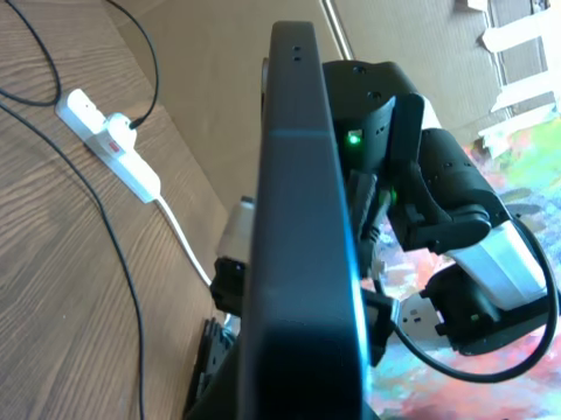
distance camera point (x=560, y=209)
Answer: 105.2 cm
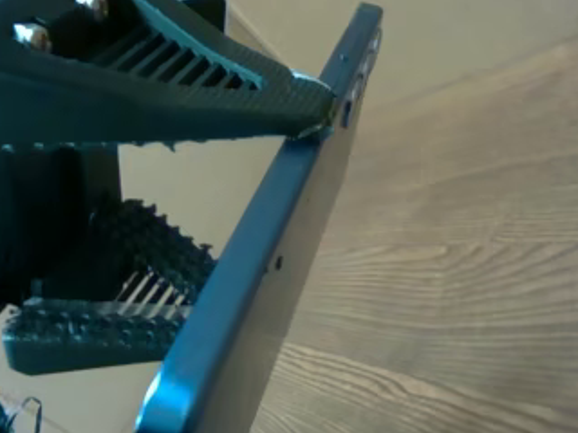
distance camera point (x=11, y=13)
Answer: 12.7 cm
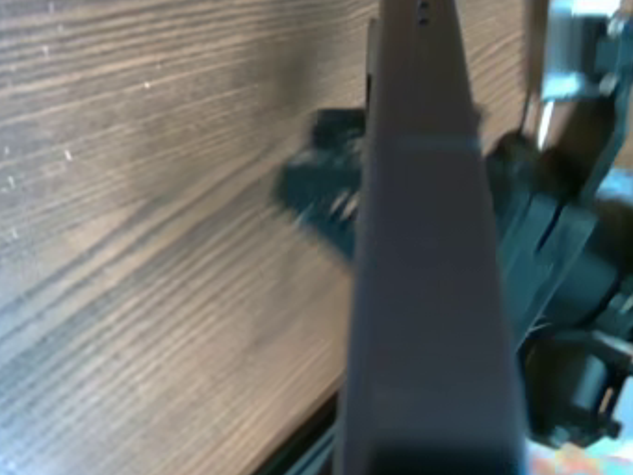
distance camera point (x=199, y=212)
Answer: 29.2 cm
